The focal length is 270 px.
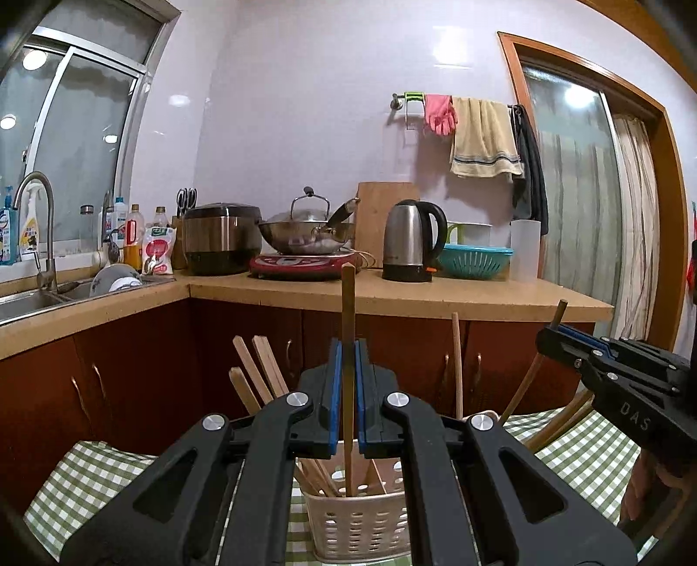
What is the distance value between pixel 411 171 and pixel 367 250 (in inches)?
15.05

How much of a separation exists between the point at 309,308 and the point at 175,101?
1402 millimetres

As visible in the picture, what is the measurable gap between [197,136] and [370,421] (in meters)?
1.711

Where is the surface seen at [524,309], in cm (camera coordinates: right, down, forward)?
(36.6, 6.0, 47.3)

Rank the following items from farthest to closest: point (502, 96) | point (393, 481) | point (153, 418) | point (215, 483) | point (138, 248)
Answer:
1. point (502, 96)
2. point (138, 248)
3. point (153, 418)
4. point (393, 481)
5. point (215, 483)

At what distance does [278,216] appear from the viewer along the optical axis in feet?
2.559

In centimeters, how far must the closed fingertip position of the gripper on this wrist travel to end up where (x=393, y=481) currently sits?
18.3

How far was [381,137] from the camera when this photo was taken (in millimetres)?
1034

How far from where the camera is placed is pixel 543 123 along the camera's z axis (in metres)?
1.043

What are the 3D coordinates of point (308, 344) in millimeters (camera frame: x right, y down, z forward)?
(-95, 148, 609)

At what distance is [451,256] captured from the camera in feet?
2.632

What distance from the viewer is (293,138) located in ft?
3.664

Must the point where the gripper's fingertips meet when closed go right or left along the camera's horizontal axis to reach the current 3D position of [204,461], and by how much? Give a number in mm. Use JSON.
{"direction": "left", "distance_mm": 36}

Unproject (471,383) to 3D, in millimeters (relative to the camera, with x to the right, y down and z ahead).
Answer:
(278, 234, 536)

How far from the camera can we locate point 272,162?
1154 mm

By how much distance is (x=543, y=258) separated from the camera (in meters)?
0.927

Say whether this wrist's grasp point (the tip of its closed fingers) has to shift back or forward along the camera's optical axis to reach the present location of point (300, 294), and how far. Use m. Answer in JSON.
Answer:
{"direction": "forward", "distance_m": 0.451}

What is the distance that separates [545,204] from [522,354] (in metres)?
0.679

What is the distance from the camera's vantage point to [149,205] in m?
0.994

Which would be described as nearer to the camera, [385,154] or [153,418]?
[153,418]

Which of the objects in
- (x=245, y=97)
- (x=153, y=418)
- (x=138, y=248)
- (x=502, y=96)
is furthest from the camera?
(x=245, y=97)

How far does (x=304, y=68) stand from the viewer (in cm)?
104.8

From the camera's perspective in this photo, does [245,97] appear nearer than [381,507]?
No

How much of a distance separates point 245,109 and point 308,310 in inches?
48.32

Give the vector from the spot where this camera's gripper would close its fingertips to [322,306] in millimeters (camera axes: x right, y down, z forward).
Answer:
(-57, 19, 441)

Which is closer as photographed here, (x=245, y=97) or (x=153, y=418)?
(x=153, y=418)

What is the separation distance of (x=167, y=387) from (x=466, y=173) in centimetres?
123.6
